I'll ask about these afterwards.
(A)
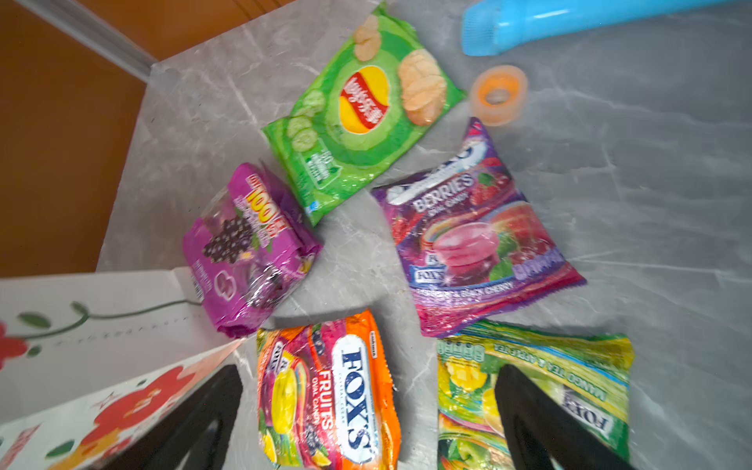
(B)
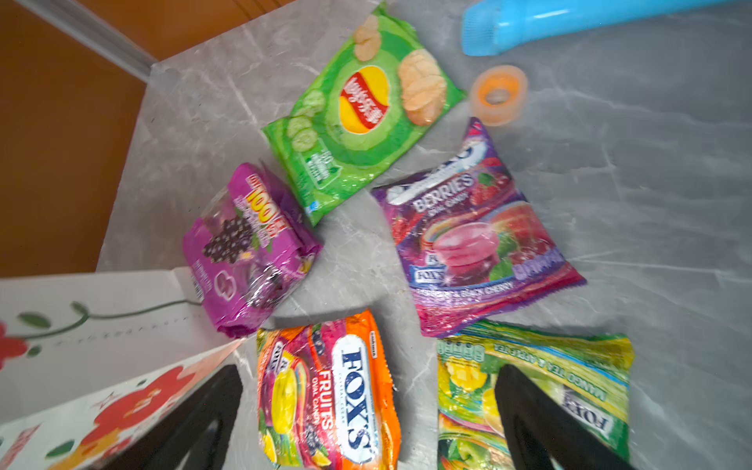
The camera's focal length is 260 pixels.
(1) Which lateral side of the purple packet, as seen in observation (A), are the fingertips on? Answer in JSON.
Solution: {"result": "right"}
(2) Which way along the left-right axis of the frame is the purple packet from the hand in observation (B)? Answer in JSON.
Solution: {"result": "left"}
